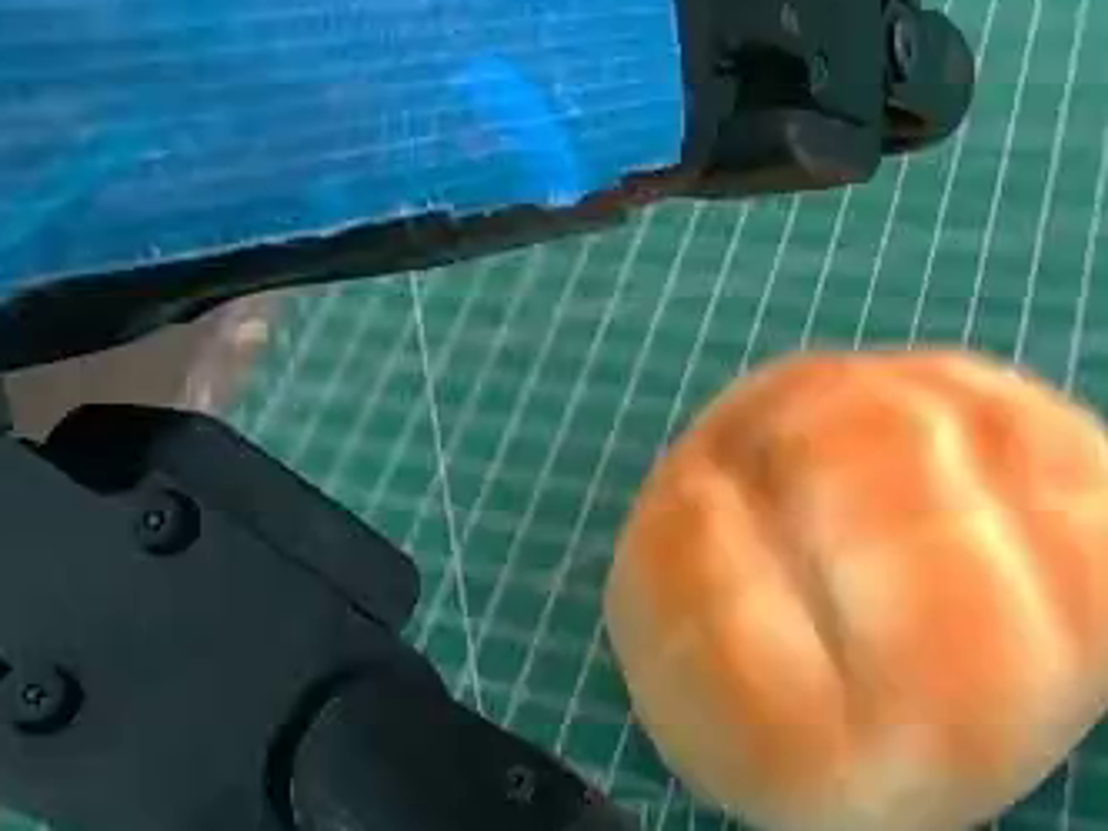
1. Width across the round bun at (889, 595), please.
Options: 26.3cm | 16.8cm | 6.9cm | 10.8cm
6.9cm
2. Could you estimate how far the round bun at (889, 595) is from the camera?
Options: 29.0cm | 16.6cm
16.6cm
